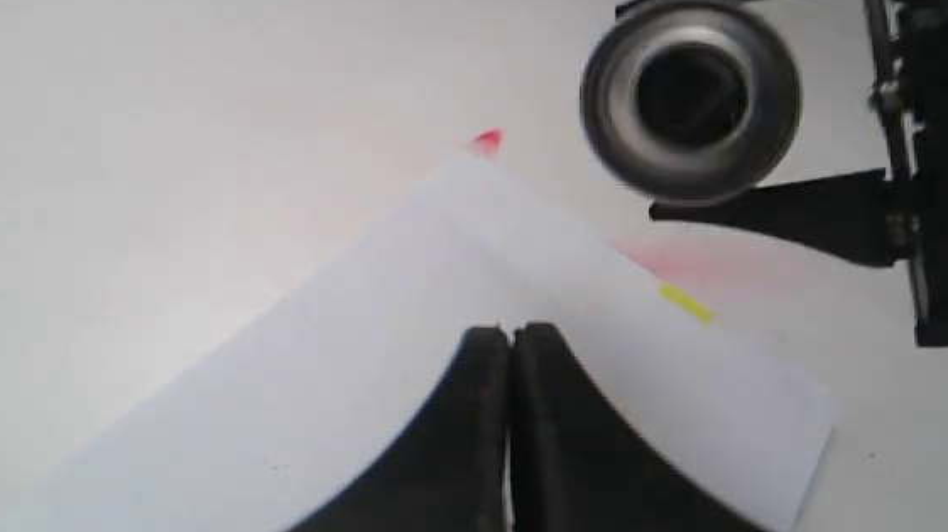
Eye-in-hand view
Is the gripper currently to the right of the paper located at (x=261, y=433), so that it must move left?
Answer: Yes
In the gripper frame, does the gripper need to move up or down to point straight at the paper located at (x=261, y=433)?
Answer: Down
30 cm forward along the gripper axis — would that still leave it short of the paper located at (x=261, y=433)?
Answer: No
